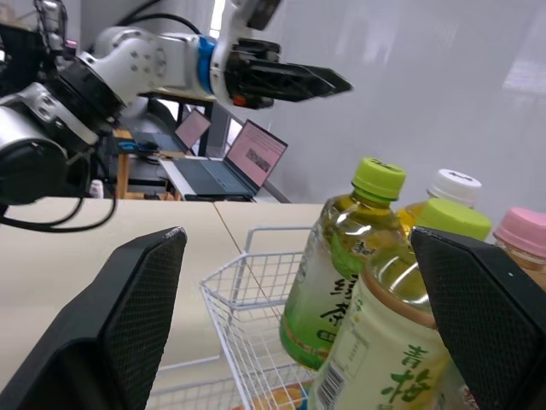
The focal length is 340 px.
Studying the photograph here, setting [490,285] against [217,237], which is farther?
[217,237]

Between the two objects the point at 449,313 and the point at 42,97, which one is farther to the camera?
the point at 42,97

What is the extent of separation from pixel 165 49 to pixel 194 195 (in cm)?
73.6

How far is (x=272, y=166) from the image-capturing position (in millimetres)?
1129

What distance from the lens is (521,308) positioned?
0.199ft

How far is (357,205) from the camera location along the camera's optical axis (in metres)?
0.214

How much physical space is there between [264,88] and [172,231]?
0.226 metres

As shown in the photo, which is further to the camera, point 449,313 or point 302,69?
point 302,69

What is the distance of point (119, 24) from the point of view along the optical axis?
34.6 centimetres

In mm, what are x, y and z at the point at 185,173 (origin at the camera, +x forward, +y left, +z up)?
(1146, 308, 111)

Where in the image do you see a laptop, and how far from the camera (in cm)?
(248, 162), 121.3 cm

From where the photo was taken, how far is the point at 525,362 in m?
0.059

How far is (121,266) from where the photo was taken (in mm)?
70

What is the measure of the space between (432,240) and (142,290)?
0.076 meters

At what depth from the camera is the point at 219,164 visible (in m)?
1.299

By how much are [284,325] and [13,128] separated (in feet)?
0.869

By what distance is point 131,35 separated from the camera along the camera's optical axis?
30.5 cm

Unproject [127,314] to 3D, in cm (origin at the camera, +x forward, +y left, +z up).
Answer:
(6.3, 2.8, -2.1)
